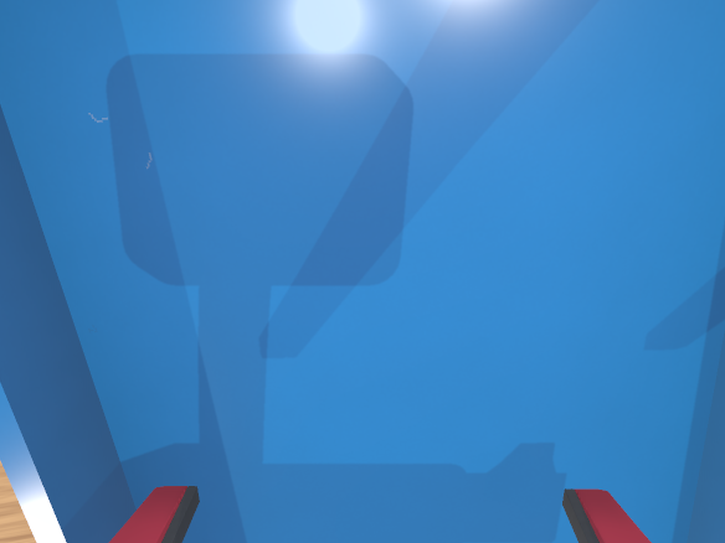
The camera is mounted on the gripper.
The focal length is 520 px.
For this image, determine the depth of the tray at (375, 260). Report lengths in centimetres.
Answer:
10.7 cm
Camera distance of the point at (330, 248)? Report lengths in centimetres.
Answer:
10.6 cm
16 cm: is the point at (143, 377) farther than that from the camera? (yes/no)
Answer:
No
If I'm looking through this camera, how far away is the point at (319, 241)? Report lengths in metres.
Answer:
0.106 m
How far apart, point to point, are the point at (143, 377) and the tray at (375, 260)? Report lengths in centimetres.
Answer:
6.0 cm
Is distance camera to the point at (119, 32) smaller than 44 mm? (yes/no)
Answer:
No
